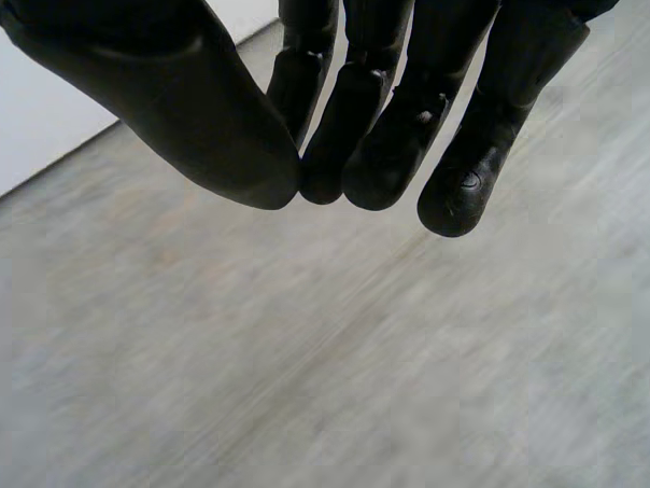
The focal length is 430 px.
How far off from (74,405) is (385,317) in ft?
1.37

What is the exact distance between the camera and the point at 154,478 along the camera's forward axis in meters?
0.49

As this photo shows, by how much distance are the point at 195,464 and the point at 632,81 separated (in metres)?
0.87

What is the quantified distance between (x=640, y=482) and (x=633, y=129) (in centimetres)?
49.5

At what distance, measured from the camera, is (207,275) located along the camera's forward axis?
0.61 m

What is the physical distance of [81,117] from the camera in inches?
28.56

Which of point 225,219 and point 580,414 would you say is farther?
point 225,219

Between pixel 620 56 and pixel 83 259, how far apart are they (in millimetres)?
953

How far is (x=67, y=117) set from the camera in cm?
70.8

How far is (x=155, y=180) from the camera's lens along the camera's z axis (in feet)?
2.34

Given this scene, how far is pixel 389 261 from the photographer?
1.938ft

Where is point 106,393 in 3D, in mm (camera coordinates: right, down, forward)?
(-283, 194, 542)

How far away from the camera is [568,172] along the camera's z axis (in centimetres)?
62.9

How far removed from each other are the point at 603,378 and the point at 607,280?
0.420 ft

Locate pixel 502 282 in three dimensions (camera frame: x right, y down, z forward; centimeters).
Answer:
(23.2, 5.1, 55.8)

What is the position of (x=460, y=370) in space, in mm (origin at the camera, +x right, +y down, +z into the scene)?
(162, 151, 511)

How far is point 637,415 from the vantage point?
1.537 feet

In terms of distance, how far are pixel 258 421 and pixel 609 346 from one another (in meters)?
0.43

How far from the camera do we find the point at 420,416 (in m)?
0.49
